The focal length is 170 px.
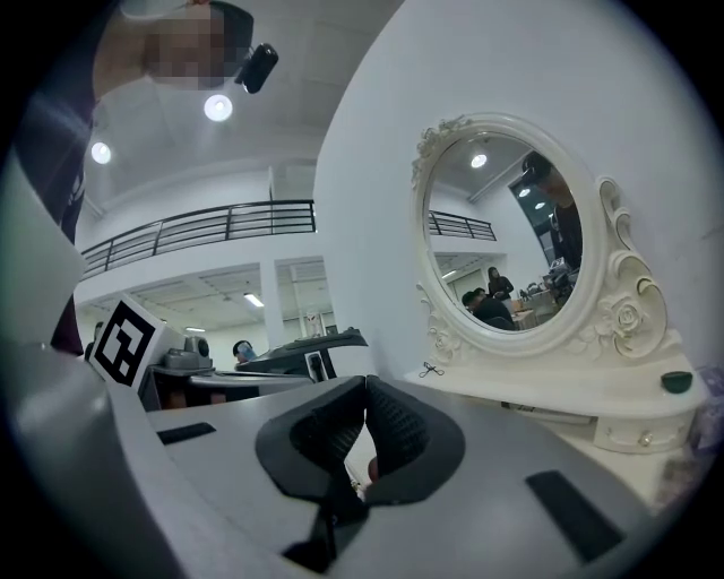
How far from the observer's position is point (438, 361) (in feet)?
1.913

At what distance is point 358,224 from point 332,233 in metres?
0.829

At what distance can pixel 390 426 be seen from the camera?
0.076m

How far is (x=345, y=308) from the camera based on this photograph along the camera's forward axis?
1.751 meters

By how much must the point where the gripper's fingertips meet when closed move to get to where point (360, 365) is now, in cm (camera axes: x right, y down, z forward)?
(-2.5, 32.8, 75.3)

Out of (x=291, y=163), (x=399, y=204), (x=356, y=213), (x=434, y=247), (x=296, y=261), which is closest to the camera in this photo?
(x=434, y=247)

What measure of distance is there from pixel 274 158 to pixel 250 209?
1.440m

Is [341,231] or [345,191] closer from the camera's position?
[345,191]

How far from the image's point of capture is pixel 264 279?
7.483 ft

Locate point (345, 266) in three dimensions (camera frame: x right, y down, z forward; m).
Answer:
(-0.189, -0.246, 1.534)

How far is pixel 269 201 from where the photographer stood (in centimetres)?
280.2

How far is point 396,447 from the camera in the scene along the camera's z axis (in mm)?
69

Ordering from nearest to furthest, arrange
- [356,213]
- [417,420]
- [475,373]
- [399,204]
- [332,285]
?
[417,420]
[475,373]
[399,204]
[356,213]
[332,285]

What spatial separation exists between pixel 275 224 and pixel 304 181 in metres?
1.618

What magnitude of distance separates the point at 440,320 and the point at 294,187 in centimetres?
429.9

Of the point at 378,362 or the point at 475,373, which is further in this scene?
the point at 378,362

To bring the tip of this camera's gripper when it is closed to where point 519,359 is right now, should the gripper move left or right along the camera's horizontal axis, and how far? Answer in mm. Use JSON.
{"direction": "right", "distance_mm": 381}

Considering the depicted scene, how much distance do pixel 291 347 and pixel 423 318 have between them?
25.14 inches

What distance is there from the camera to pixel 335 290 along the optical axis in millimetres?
2102

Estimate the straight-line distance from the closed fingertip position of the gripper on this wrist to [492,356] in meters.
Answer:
0.472

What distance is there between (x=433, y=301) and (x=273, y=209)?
3375 mm

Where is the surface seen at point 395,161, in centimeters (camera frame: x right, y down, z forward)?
(12.9, -59.3, 65.0)

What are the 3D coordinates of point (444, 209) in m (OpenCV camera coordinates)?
(0.268, -0.290, 0.529)

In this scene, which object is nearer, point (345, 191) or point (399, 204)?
point (399, 204)

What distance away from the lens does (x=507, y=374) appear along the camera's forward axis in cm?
34.2

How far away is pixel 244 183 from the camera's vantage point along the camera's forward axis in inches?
112.70

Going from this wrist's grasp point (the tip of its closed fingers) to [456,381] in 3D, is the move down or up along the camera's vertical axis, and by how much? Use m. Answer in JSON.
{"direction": "down", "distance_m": 0.197}
